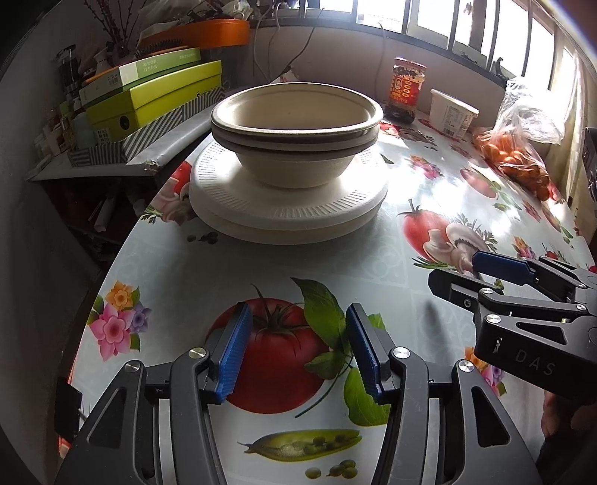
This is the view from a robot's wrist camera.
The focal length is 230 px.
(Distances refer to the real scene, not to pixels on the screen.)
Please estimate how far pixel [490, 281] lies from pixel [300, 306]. approx. 6.5 in
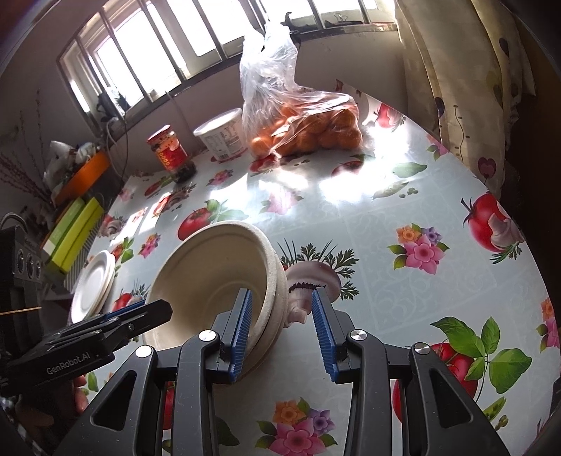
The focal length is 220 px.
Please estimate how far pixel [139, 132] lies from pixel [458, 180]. approx. 33.1 in
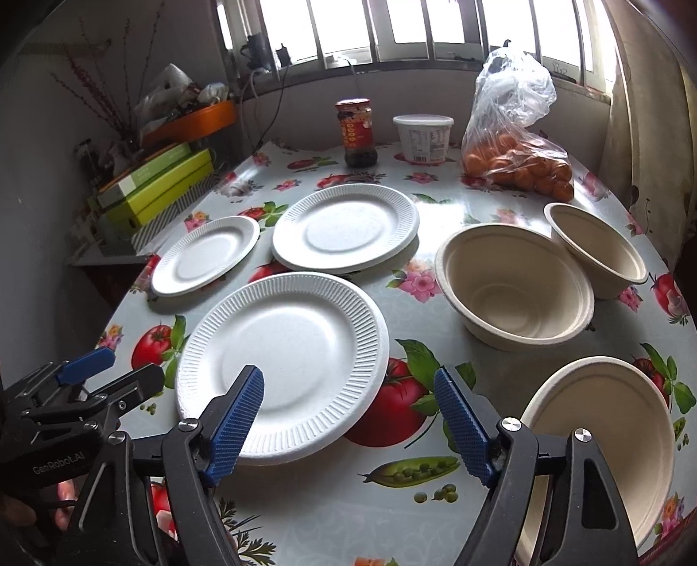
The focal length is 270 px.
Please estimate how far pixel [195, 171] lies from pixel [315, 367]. approx. 24.4 in
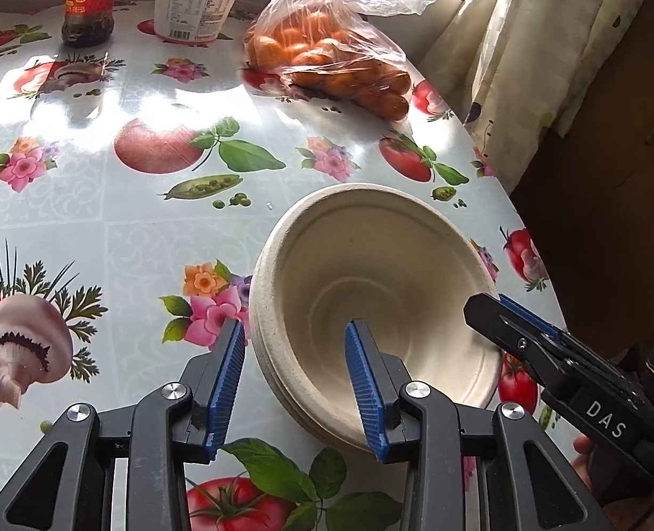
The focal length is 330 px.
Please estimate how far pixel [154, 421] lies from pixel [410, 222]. approx. 6.2 in
